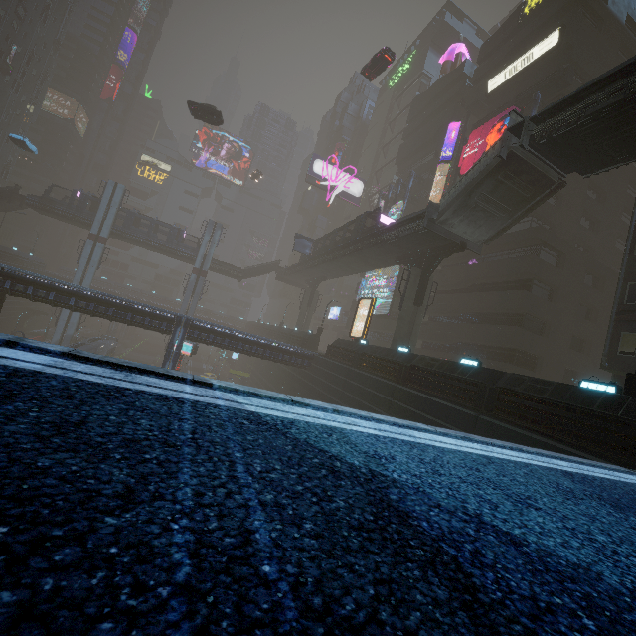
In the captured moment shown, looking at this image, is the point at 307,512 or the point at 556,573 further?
the point at 556,573

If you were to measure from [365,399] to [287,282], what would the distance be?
41.0 metres

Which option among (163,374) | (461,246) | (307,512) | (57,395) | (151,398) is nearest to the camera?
(307,512)

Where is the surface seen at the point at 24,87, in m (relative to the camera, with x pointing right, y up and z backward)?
(-58.61, 45.92, -63.47)

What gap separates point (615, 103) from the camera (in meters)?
13.5

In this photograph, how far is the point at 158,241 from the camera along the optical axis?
48.6m

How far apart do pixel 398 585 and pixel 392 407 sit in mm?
18787

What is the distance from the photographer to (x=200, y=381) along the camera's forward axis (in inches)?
146

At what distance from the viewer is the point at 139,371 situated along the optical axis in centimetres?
347

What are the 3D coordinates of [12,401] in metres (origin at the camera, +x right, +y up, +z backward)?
(-1.75, -0.48, -1.82)

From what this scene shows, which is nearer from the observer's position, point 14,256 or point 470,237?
point 470,237

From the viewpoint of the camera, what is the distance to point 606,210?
3133 cm

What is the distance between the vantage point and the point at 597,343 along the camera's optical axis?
95.3ft

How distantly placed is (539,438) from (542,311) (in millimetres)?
18763

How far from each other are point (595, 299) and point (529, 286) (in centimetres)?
793

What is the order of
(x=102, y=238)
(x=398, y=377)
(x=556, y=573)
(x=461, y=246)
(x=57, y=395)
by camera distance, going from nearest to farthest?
(x=556, y=573), (x=57, y=395), (x=398, y=377), (x=461, y=246), (x=102, y=238)

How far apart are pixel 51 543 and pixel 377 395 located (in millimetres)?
20744

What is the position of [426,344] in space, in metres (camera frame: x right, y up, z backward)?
(12.14, -2.94, -35.47)

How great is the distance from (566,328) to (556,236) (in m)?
7.93

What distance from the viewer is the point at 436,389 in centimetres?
1702

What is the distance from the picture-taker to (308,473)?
201 cm

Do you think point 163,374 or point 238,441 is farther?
point 163,374

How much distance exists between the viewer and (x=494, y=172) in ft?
62.6
